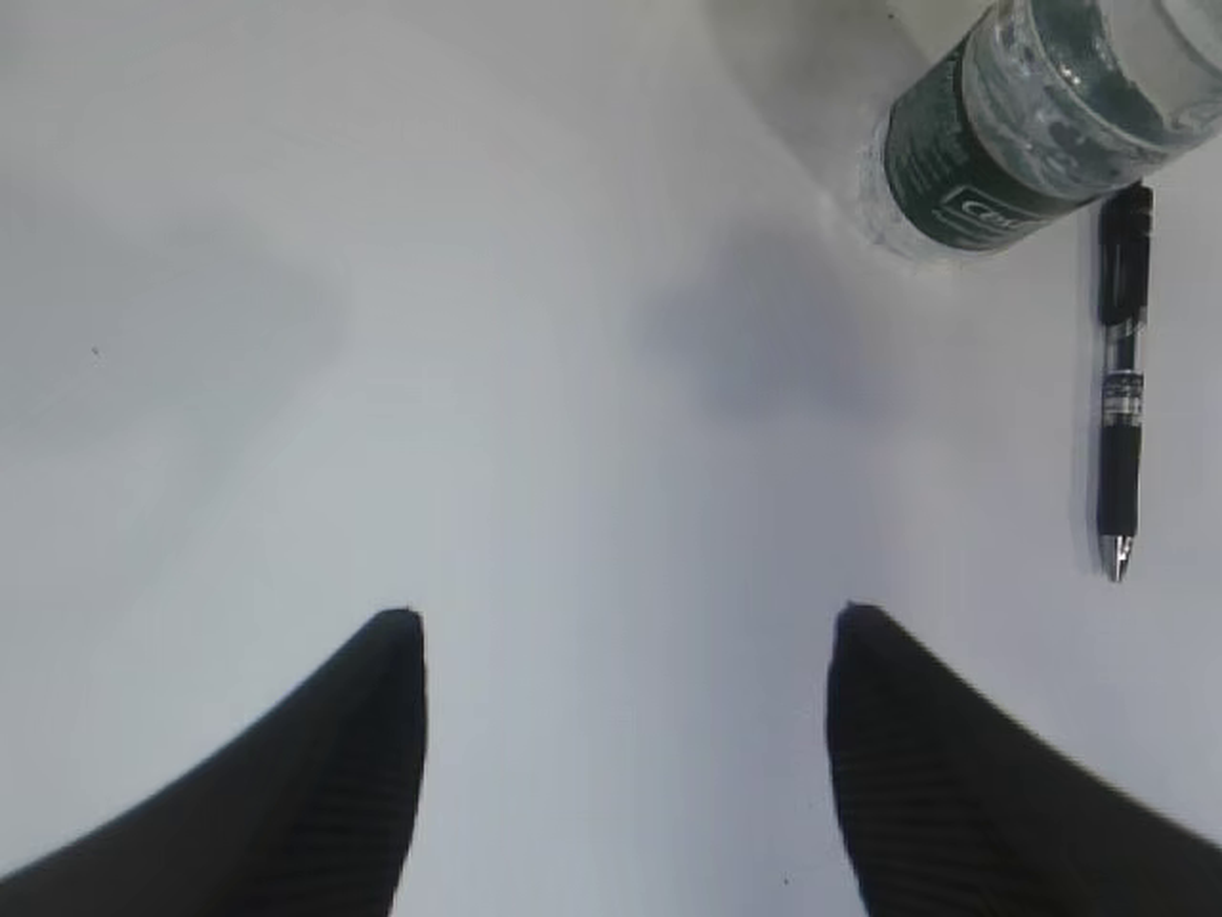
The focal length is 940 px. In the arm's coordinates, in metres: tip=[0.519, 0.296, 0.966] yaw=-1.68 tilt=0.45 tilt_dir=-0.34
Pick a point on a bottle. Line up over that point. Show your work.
Bottle: at (1062, 100)
Going straight down, the gripper lands at: (554, 565)
Gap right in the picture ≈ 0.112 m
Gap up in the picture ≈ 0.118 m
Picture right, in the arm's axes = (cos(yaw), sin(yaw)) = (cos(-1.68), sin(-1.68)) = (-0.109, -0.994)
Picture up, in the arm's axes = (-sin(yaw), cos(yaw)) = (0.994, -0.109)
Move = gap right × picture right + gap up × picture up = 0.112 × (-0.109, -0.994) + 0.118 × (0.994, -0.109) = (0.105, -0.124) m
Target = tip + move = (0.519, 0.296) + (0.105, -0.124) = (0.624, 0.172) m
Distance to move = √(0.105² + (-0.124)²) = 0.162 m
Already lined up (within 0.02 m)? 0.162 ≥ 0.02, so no
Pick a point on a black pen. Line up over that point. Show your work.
Black pen: at (1127, 218)
Going straight down, the gripper lands at: (554, 565)
Gap right in the picture ≈ 0.198 m
Gap up in the picture ≈ 0.123 m
Picture right, in the arm's axes = (cos(yaw), sin(yaw)) = (cos(-1.68), sin(-1.68)) = (-0.109, -0.994)
Picture up, in the arm's axes = (-sin(yaw), cos(yaw)) = (0.994, -0.109)
Move = gap right × picture right + gap up × picture up = 0.198 × (-0.109, -0.994) + 0.123 × (0.994, -0.109) = (0.101, -0.210) m
Target = tip + move = (0.519, 0.296) + (0.101, -0.210) = (0.620, 0.086) m
Distance to move = √(0.101² + (-0.210)²) = 0.233 m
Already lined up (within 0.02 m)? 0.233 ≥ 0.02, so no
